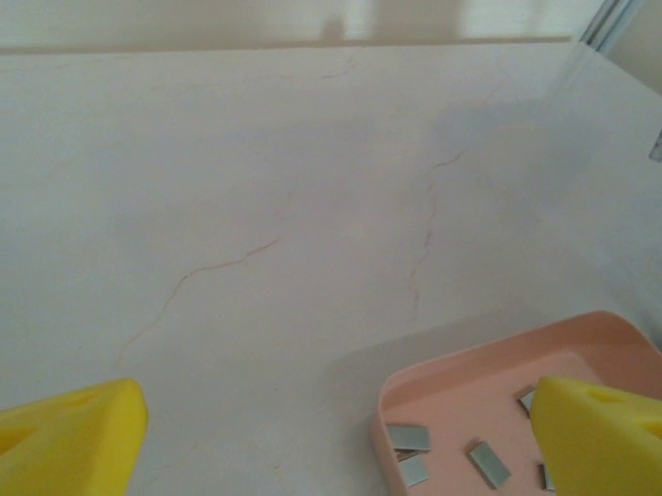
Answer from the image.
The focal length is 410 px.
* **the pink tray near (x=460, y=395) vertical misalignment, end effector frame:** 0.114 m down.
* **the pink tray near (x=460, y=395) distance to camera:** 0.244 m.
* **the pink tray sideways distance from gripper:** 0.076 m to the right.
